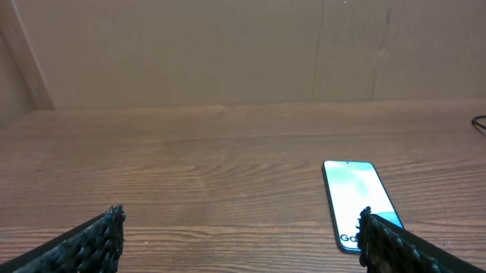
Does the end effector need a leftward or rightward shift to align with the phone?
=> right
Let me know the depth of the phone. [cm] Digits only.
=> 32.9
